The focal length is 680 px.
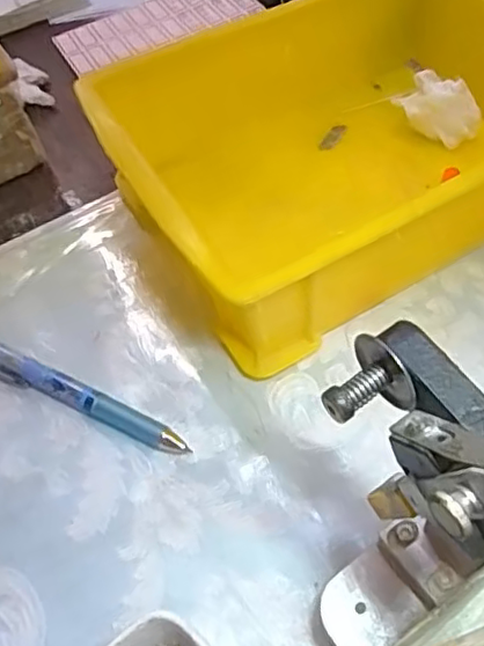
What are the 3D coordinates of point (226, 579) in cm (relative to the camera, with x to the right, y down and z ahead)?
(-0.5, 10.2, 27.8)

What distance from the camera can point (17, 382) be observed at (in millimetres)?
343

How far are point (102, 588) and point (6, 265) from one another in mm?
190

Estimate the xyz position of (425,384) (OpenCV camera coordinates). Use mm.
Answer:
(47, 16, 171)

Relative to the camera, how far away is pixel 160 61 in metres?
0.365

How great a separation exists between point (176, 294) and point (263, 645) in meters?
0.173

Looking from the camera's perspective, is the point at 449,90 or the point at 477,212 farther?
the point at 449,90

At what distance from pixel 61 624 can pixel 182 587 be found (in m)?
0.048

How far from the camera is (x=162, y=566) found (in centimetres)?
28.5

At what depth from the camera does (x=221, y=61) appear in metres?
0.381

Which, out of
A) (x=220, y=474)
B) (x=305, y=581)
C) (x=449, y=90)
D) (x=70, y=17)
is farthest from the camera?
(x=70, y=17)

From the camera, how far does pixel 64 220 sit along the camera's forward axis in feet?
1.330

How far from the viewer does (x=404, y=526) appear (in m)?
0.253

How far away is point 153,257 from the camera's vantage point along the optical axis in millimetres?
377

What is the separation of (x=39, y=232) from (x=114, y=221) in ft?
0.140

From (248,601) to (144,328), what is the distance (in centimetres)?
14.4

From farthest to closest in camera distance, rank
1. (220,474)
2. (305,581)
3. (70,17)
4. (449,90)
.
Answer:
1. (70,17)
2. (449,90)
3. (220,474)
4. (305,581)

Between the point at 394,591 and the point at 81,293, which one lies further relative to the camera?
the point at 81,293

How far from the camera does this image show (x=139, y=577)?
28.5 cm

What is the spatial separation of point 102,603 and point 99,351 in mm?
120

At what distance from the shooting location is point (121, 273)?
0.375 meters

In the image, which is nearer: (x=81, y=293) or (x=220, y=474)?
(x=220, y=474)

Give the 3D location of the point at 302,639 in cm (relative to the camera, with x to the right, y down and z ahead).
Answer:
(2.4, 12.1, 26.4)
